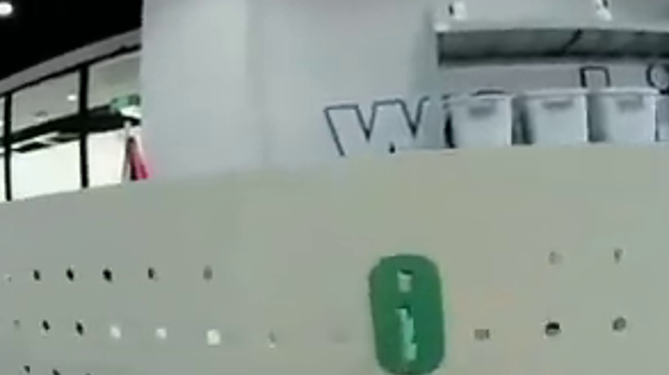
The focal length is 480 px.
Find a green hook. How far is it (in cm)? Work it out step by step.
Location: (405, 314)
Edges: (373, 318), (444, 312)
Size in the image = sqrt((444 - 373)^2 + (318 - 312)^2) = 71 px
Actual size: about 2.5 cm
Distance from the camera = focal length * actual size / size in the image = 480 * 2.5 / 71 = 16.9 cm
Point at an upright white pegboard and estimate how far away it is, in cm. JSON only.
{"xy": [633, 357], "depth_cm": 15.7}
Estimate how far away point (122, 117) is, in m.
3.338
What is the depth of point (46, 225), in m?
0.195
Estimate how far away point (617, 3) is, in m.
2.335
